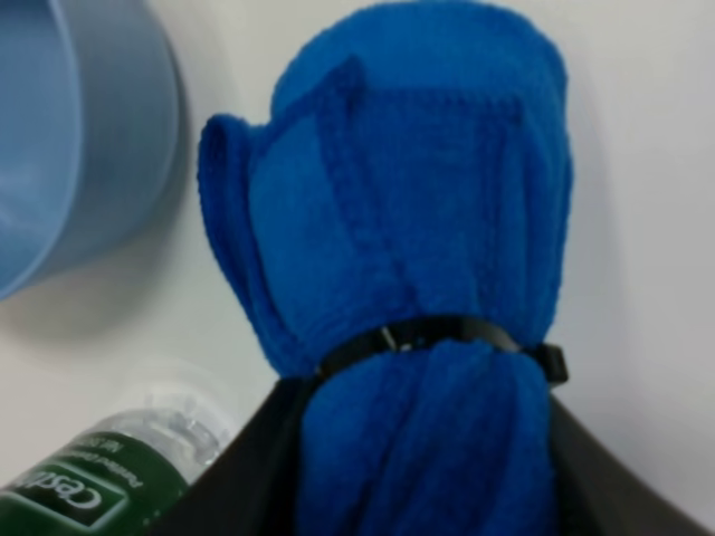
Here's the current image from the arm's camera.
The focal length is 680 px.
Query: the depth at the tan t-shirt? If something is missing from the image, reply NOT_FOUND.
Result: NOT_FOUND
Query: What's the range from the camera to the spot at pixel x=169, y=45?
Result: roughly 8 in
Query: Verify: the spot at pixel x=193, y=143 has smaller depth from the camera than the spot at pixel x=638, y=195.
Result: no
Query: Estimate the distance from the camera to the green-labelled bottle. If something is missing from the image, reply NOT_FOUND.
Result: roughly 7 in
